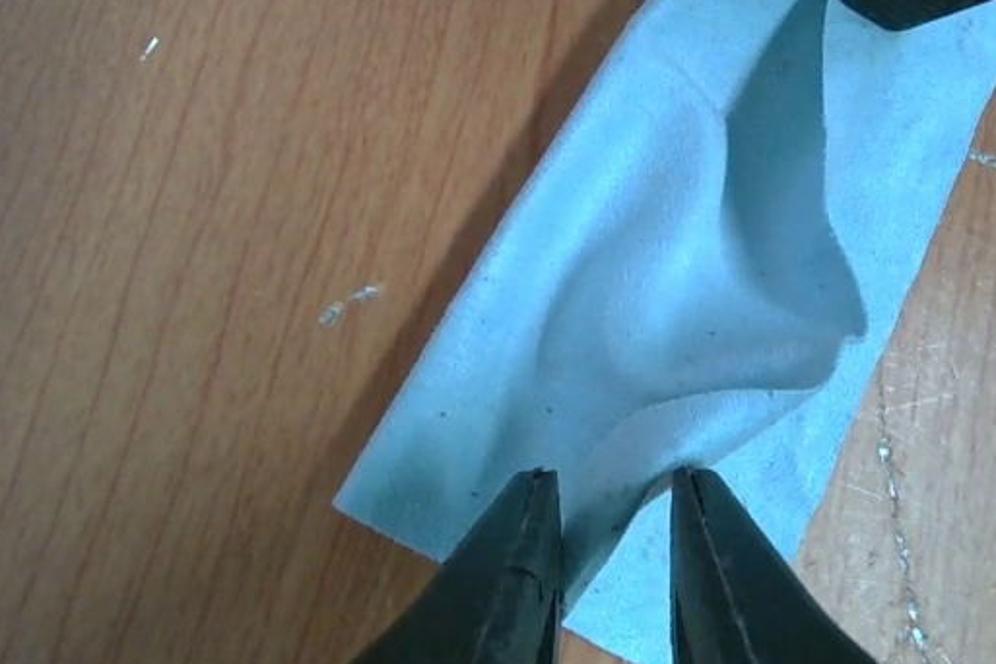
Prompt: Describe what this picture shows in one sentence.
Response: A dark gripper holds the edge of a folded light blue cloth lying on a scuffed, wood-grained surface.

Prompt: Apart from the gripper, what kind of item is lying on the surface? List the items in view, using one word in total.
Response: Cloth

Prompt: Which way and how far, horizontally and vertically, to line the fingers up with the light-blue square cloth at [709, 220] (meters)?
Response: 0.015 m right, 0.022 m up

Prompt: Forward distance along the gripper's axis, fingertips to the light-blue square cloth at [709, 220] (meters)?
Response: 0.044 m

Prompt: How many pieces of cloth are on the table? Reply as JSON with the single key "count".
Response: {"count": 1}

